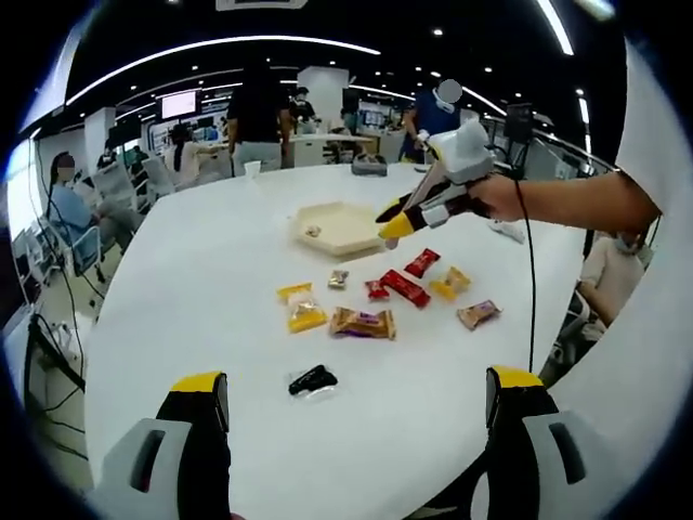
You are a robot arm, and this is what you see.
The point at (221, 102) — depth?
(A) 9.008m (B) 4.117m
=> (B) 4.117m
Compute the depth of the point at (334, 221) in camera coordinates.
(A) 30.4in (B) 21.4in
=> (B) 21.4in
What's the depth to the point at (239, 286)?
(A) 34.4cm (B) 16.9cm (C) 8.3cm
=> (A) 34.4cm
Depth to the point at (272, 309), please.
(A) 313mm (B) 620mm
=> (A) 313mm
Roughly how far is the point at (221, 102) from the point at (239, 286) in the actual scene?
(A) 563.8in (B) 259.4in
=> (B) 259.4in
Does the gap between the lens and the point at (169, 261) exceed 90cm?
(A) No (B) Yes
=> (A) No
